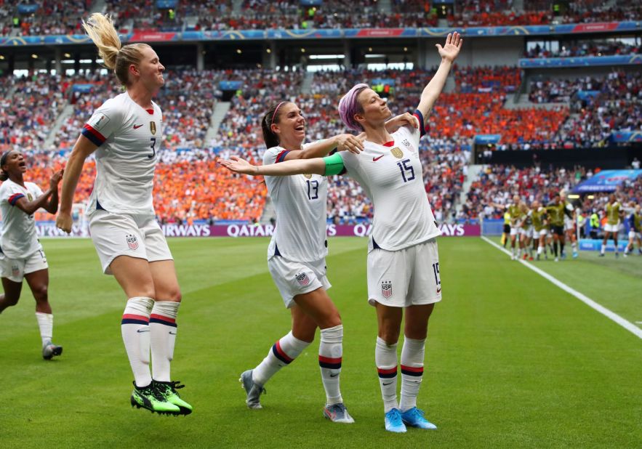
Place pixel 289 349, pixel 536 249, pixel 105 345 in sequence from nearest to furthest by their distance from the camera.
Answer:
pixel 289 349
pixel 105 345
pixel 536 249

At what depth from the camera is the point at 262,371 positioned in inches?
237

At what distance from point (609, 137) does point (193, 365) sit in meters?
49.1

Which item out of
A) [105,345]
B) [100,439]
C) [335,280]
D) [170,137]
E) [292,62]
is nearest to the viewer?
[100,439]

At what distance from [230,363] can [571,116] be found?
53271 millimetres

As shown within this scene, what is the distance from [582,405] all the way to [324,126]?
5232cm

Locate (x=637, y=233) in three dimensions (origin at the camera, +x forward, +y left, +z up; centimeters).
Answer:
(2802, -1185, -34)

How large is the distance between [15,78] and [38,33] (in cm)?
474

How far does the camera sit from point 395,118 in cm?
566

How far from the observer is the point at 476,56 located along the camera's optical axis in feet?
217

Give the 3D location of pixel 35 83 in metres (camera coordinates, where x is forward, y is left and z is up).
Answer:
(67.69, 25.87, 12.74)

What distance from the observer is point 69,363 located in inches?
309

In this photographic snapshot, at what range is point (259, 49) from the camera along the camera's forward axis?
70.2 m

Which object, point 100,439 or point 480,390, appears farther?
point 480,390

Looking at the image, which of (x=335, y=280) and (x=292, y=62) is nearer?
(x=335, y=280)

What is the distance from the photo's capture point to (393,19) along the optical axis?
65875 millimetres

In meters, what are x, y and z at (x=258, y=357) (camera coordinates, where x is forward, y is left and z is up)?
(8.21, 0.69, -1.46)

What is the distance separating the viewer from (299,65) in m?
69.0

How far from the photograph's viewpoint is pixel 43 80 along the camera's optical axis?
68125 millimetres

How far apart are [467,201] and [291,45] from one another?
2850 cm

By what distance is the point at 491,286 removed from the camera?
16.1m

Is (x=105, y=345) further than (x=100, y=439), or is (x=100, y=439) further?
(x=105, y=345)

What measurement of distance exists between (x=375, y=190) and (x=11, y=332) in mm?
6783
